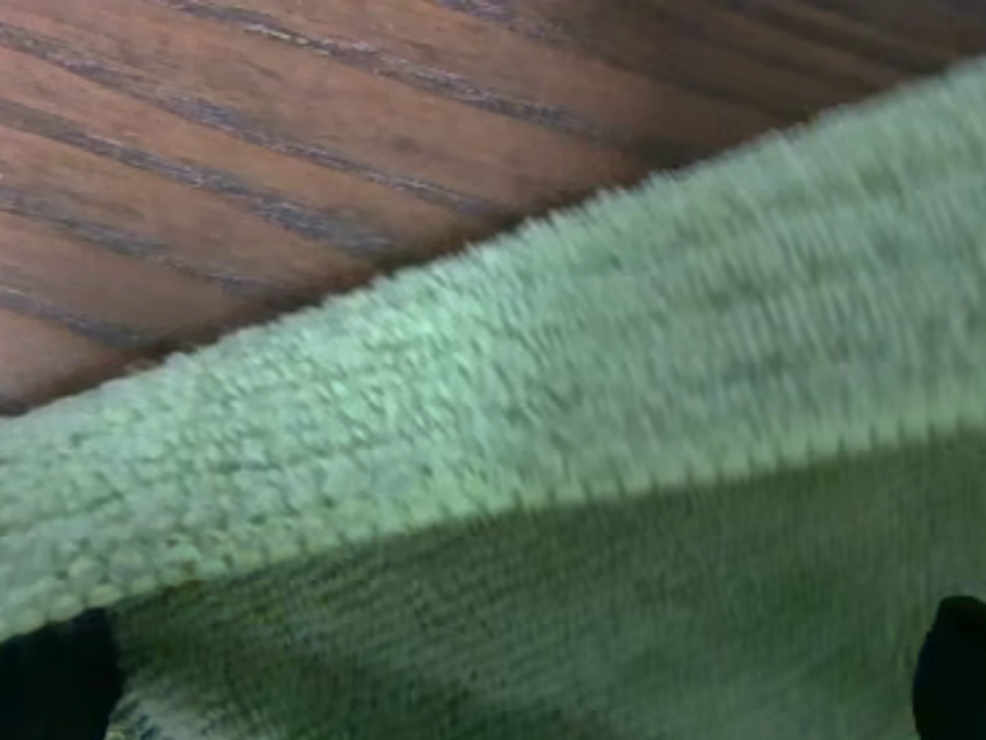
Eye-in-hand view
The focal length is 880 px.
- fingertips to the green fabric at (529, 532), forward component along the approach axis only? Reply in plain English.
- Roughly 1.0 cm.
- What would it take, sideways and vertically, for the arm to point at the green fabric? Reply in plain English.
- 0.3 cm right and 0.7 cm up in the tool frame.
